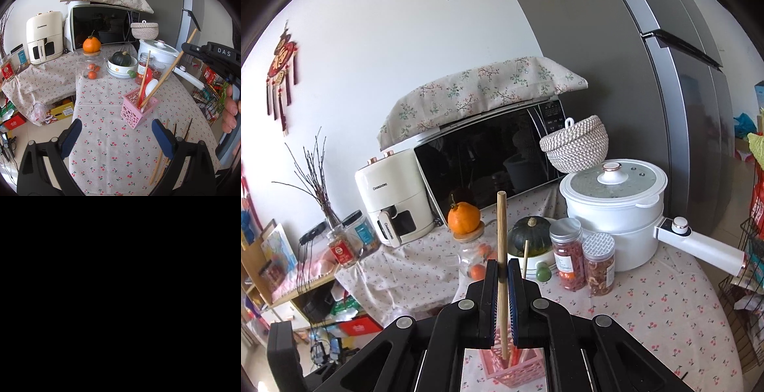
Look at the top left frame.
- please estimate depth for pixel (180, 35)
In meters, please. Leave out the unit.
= 0.431
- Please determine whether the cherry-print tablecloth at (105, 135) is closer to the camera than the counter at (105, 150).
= No.
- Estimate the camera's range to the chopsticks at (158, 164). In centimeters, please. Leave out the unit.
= 18.7
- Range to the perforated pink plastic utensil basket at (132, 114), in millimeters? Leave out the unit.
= 242
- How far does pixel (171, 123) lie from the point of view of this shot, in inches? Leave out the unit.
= 11.5
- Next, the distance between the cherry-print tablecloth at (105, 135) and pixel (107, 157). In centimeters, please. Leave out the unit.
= 6.7
